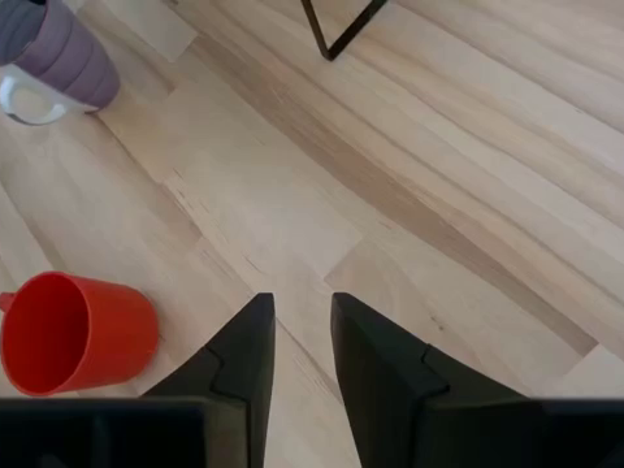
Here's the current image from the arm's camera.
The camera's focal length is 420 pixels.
Operator: checking depth order, pixel column 368, row 402 or pixel column 351, row 146 nearer the camera?
Robot: pixel column 368, row 402
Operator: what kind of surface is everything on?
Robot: a light wooden surface
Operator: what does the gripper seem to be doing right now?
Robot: it's open and empty near some cups, maybe about to pick one up, but the exact task isn't clear.
Operator: Does the red cup at column 70, row 330 or pixel column 252, row 399 sit farther from the camera?
Robot: the red cup at column 70, row 330
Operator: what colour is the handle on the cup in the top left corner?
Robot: it's white.
